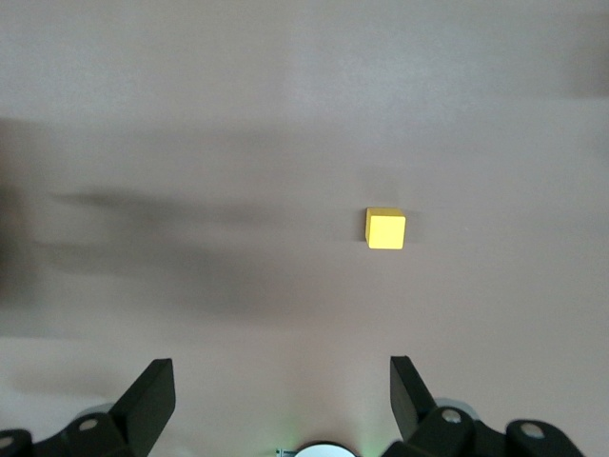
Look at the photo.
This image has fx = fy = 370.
What's the range from the camera to the spot at (417, 331)?
Answer:
about 63.4 centimeters
Please determine whether the spot at (449, 32) is closer to the camera than the spot at (350, 224). (Y/N)
Answer:
Y
Depth reading at the yellow block seen at (385, 229)?
Answer:
about 53.1 centimeters
Distance of the spot at (88, 37) from the lens?
Answer:
about 50.7 centimeters
What's the distance from my viewpoint to the spot at (302, 260)?
Answer:
about 60.2 centimeters
Report the depth value at the spot at (49, 220).
Answer:
about 60.2 centimeters
So how far away from us is the spot at (135, 173) in this picture?
Answer:
about 56.8 centimeters
I need the actual distance from the spot at (350, 224) to the yellow block seen at (385, 229), not the on-screen one.
Answer:
about 6.6 centimeters
